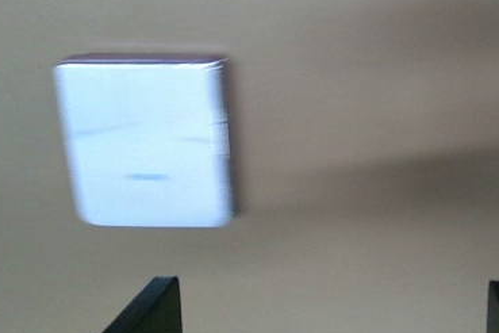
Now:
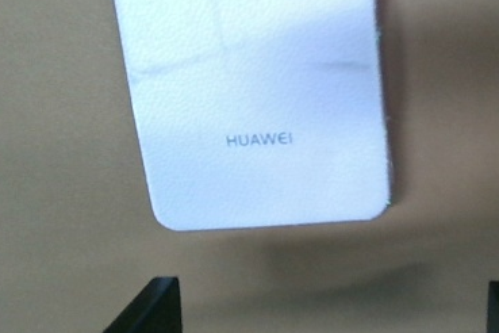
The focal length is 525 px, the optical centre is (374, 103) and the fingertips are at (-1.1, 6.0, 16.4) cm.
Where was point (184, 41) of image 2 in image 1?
[101, 118]
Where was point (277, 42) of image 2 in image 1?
[158, 123]
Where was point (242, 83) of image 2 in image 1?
[137, 145]
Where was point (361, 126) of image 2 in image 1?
[208, 174]
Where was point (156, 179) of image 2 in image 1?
[84, 197]
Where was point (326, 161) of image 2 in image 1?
[188, 192]
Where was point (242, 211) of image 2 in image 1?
[138, 218]
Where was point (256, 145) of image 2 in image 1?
[145, 180]
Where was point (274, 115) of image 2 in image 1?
[156, 164]
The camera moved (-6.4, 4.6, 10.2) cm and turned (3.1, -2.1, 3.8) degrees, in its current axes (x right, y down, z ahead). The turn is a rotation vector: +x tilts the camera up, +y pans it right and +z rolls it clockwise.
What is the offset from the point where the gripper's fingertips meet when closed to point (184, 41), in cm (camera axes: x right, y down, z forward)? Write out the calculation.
Match in image 1: (101, 118)
Lens distortion: small
Without the rotation = (101, 118) rotated by (-3.1, 2.1, -3.8) degrees = (126, 163)
Shift in y = 163 - 41 = 122 px
Pixels from centre = 163 - 103 = 60 px
Depth = (focal length × move down - pixels from centre × move ahead) / shift = (525 × 4.6 - 60 × 10.2) / 122 = (2415 - 612) / 122 = 1803 / 122 = 14.8 cm
Right of the camera = (x - centre x) × depth / focal length = (184 - 374) × 14.8 / 525 = -5.4 cm
Down from the camera = (y - centre y) × depth / focal length = (41 - 103) × 14.8 / 525 = -1.7 cm
From the fingertips = (right, down, depth) - fingertips = (-5.4, -1.7, 14.8) - (-1.1, 6.0, 16.4) = (-4.3, -7.7, -1.6) cm
Between the fingers? no
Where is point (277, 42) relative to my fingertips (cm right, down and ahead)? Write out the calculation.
Match in image 1: (158, 123)
Lens distortion: small
Without the rotation = (158, 123) rotated by (-3.1, 2.1, -3.8) degrees = (182, 165)
Shift in y = 165 - 42 = 123 px
Pixels from centre = 165 - 103 = 62 px
Depth = (focal length × move down - pixels from centre × move ahead) / shift = (525 × 4.6 - 62 × 10.2) / 123 = (2415 - 632.4) / 123 = 1782.6 / 123 = 14.5 cm
Right of the camera = (x - centre x) × depth / focal length = (277 - 374) × 14.5 / 525 = -2.7 cm
Down from the camera = (y - centre y) × depth / focal length = (42 - 103) × 14.5 / 525 = -1.7 cm
From the fingertips = (right, down, depth) - fingertips = (-2.7, -1.7, 14.5) - (-1.1, 6.0, 16.4) = (-1.6, -7.7, -1.9) cm
Between the fingers? no
